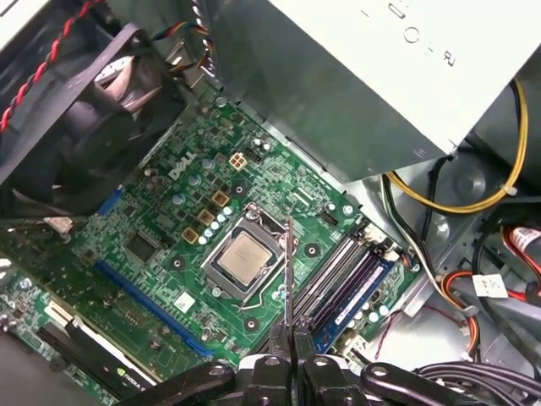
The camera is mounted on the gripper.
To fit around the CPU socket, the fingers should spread 4.6 cm.
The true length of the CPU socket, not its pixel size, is 6.7 cm.
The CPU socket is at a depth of 25.8 cm.
